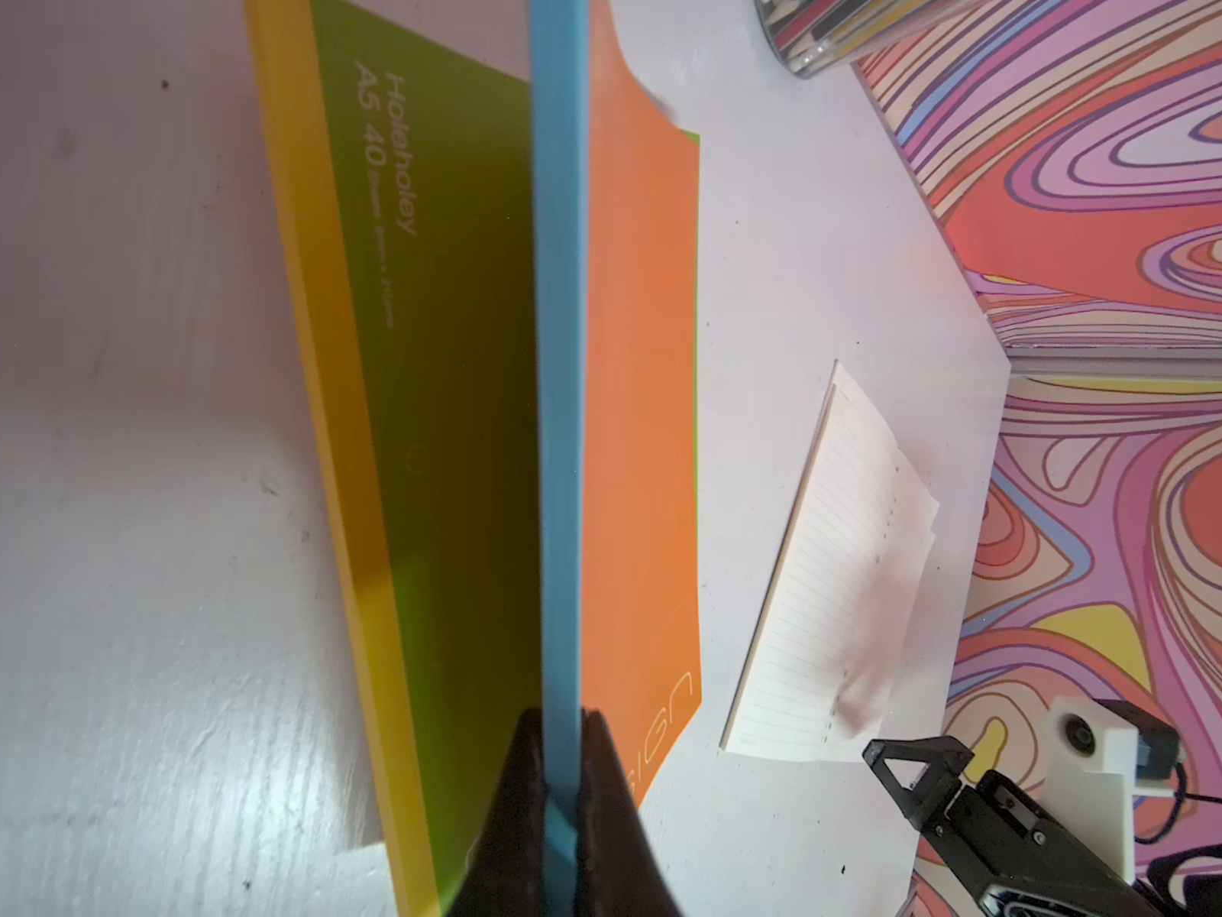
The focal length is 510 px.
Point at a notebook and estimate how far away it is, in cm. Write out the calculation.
Pixel: (809, 708)
Endpoints: (793, 759), (892, 433)
Size in the image = sqrt((892 - 793)**2 + (759 - 433)**2) = 341 px
Real size ~ 23.7 cm
Distance from the camera = focal length * real size / size in the image = 510 * 23.7 / 341 = 35.4 cm
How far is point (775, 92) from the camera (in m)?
0.238
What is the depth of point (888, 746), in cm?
35.7
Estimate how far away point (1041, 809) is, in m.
0.334
